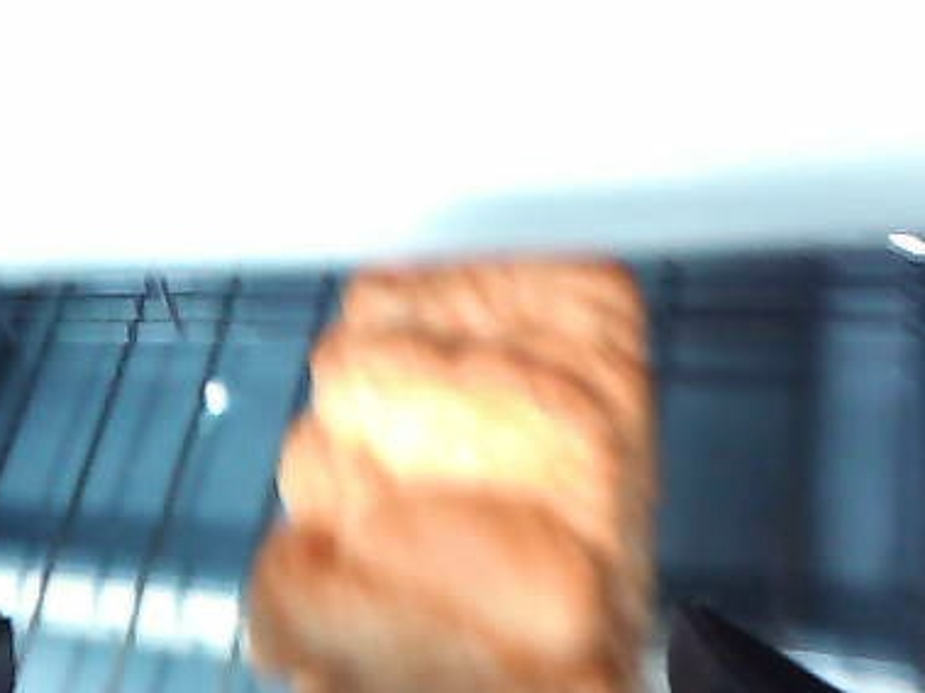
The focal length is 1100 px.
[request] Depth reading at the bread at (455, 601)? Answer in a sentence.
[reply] I'd estimate 140 millimeters.
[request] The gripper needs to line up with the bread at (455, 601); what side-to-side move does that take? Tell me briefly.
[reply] 14 millimeters right, approximately.
